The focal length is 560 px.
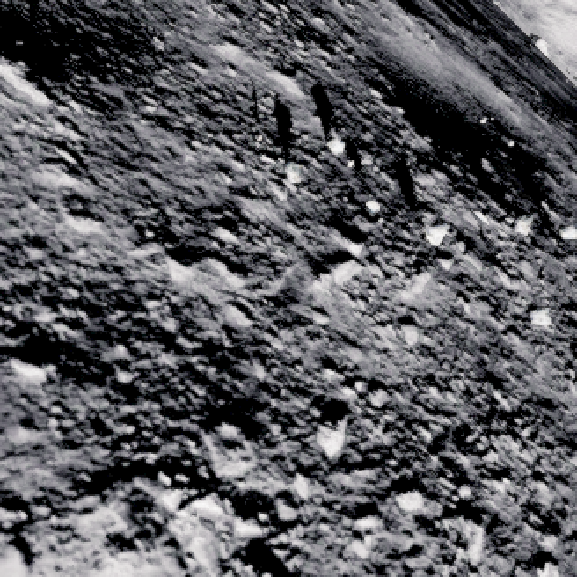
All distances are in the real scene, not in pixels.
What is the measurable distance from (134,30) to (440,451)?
3.06 ft

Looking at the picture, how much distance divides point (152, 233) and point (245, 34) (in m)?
0.73

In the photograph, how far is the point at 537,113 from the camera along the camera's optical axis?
2.89 meters

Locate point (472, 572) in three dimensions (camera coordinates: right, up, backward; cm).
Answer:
(26, -41, -86)

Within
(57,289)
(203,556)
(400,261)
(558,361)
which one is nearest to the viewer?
(203,556)

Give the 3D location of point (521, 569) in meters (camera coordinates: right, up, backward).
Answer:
(0.36, -0.43, -0.93)

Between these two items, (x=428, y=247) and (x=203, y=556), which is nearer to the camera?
(x=203, y=556)

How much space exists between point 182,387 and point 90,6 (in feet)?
2.43

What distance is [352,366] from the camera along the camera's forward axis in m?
0.93

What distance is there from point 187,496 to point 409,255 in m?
0.75

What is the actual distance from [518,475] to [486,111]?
1.62 metres

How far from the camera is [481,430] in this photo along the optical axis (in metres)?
1.06

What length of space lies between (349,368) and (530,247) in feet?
3.44

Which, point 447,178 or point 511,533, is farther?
point 447,178

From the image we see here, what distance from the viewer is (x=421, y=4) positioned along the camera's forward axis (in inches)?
107

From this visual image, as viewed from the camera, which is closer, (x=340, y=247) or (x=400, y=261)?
(x=340, y=247)

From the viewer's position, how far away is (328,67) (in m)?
1.51

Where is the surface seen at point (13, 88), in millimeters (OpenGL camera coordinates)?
(-410, 298, -796)

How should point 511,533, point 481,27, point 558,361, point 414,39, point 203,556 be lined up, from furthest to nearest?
point 481,27 → point 414,39 → point 558,361 → point 511,533 → point 203,556

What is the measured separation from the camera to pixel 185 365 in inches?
29.2

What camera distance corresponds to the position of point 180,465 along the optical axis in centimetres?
67

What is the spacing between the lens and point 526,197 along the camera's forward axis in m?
1.96

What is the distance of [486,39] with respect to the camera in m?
3.47
